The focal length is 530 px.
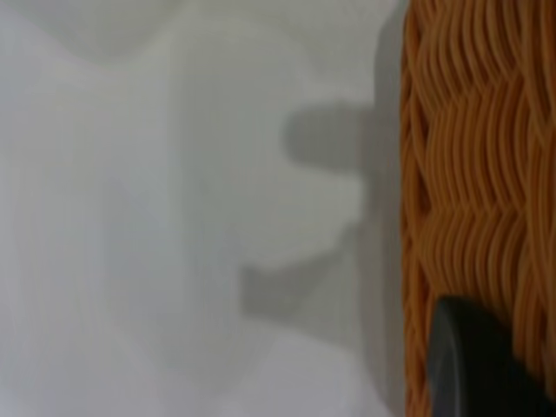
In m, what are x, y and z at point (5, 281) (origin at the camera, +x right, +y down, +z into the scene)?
(-0.142, 0.034, 0.275)

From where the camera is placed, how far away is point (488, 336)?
0.351 ft

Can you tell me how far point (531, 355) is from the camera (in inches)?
3.96

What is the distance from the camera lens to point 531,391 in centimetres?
9.1

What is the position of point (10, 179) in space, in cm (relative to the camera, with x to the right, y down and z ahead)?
(-13.6, -1.8, 26.8)

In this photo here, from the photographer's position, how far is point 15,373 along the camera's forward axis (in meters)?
0.28

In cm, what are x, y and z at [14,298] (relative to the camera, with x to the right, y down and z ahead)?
(-13.7, 4.3, 27.4)

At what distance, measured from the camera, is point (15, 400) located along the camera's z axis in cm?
27.6

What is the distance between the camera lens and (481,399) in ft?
0.28

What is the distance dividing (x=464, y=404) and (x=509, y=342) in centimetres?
2.7

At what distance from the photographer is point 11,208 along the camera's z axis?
26.9 cm

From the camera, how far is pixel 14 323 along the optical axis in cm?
27.4

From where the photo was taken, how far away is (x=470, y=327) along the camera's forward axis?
4.34 inches

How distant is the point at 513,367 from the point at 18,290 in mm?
249
